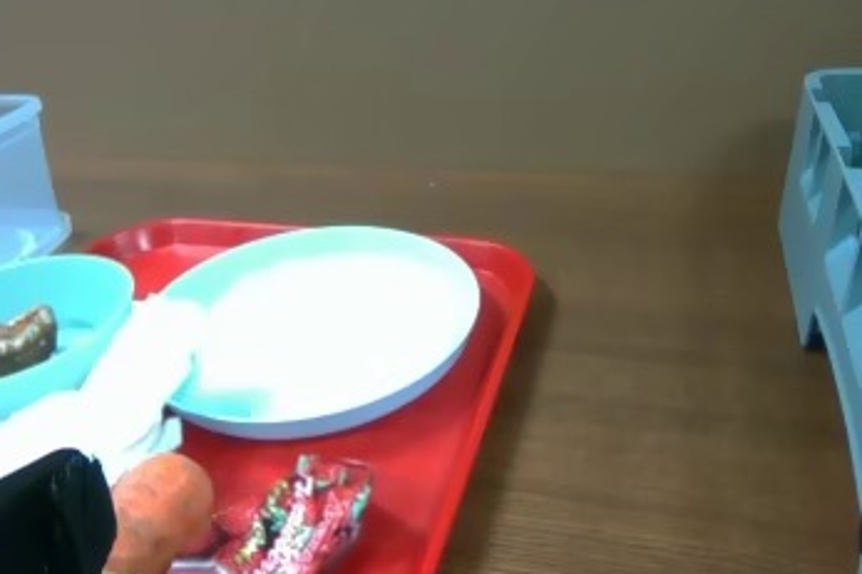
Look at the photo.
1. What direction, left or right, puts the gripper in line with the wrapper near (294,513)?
My answer: left.
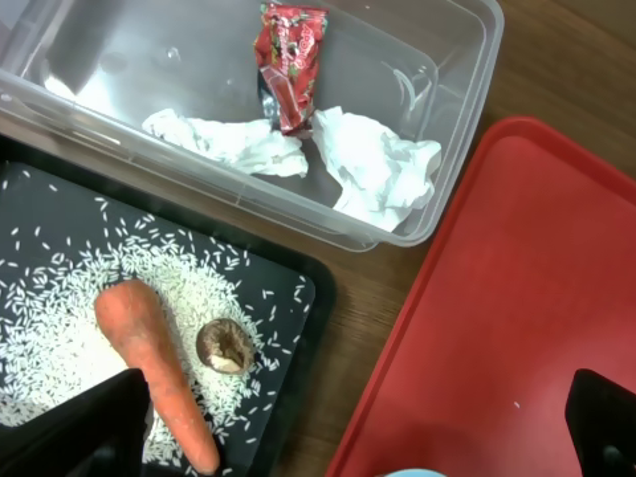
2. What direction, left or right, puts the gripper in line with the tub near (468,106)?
My answer: right.
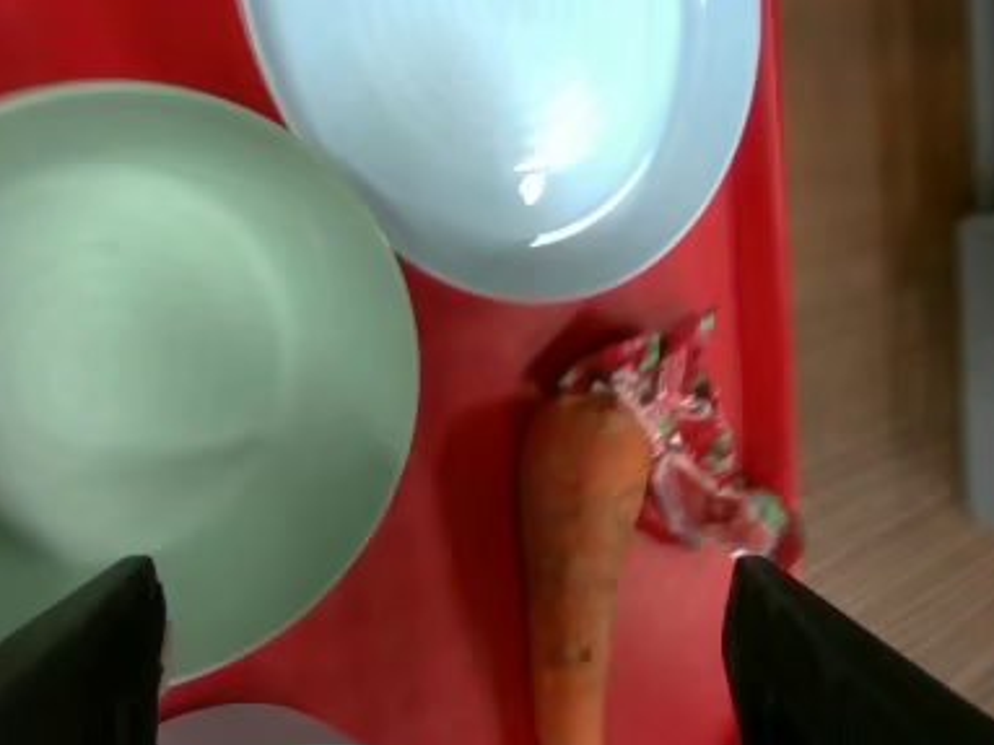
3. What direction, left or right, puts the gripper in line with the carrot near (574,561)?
My answer: right.
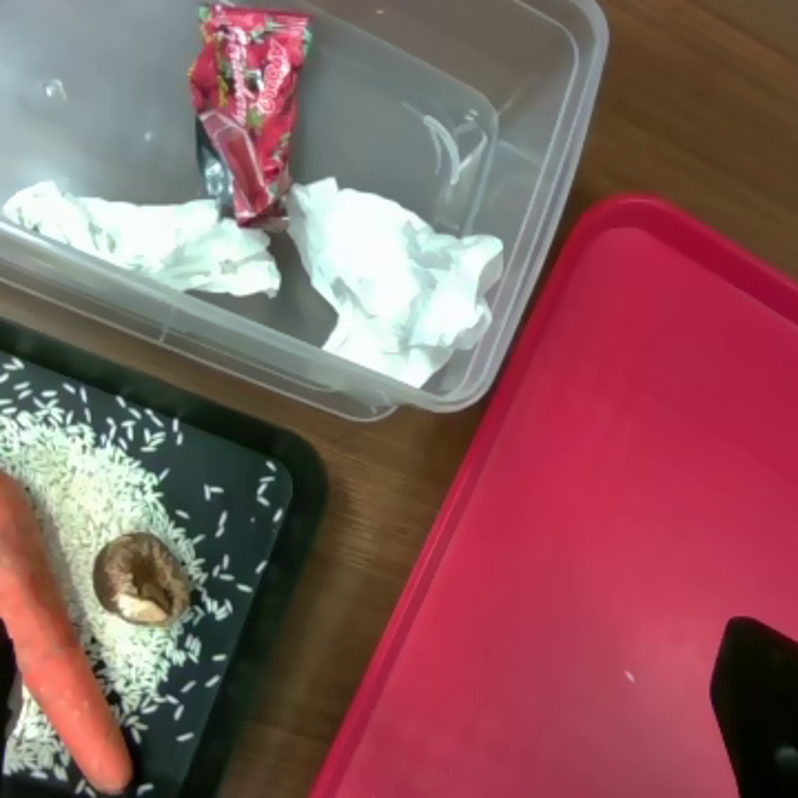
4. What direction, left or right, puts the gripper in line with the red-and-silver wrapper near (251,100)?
My answer: left.
